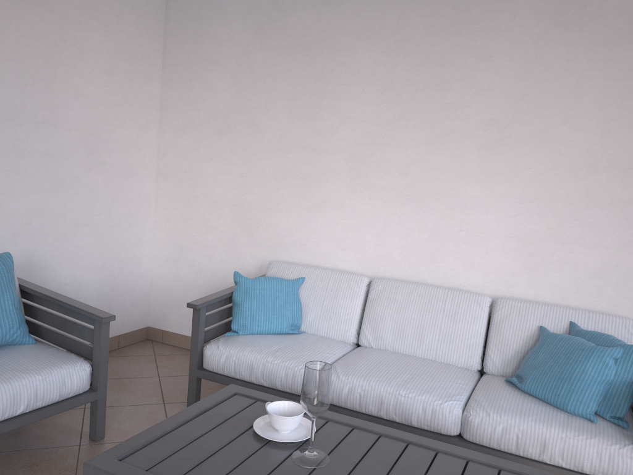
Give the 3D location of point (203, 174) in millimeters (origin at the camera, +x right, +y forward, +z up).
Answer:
(-775, 3766, 435)

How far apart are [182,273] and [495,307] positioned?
217 cm

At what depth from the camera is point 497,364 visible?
107 inches

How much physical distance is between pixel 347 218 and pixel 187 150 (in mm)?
1281

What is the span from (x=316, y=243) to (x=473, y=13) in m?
1.58

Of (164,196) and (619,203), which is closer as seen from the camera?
(619,203)

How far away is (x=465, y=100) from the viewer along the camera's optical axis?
2998 mm

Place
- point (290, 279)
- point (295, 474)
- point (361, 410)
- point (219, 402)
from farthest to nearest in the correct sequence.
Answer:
point (290, 279), point (361, 410), point (219, 402), point (295, 474)

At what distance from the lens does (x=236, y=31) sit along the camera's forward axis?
3.59 m

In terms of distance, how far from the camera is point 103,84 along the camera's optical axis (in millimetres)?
3413

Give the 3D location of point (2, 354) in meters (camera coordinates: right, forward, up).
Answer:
(-1.36, 2.38, -0.51)

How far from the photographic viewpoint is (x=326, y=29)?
3.32 meters

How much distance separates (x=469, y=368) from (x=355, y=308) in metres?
0.69

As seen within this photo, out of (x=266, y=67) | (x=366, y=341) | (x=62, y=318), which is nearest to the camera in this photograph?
(x=62, y=318)

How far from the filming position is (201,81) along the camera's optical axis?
373 cm

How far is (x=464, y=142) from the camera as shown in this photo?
9.88ft

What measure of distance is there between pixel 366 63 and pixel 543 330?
69.7 inches

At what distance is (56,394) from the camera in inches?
91.0

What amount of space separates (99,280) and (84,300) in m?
0.16

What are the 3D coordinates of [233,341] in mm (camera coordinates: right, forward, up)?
(-434, 2882, -544)

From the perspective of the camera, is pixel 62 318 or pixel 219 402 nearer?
pixel 219 402

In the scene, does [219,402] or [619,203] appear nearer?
[219,402]

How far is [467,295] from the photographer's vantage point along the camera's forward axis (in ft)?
9.41
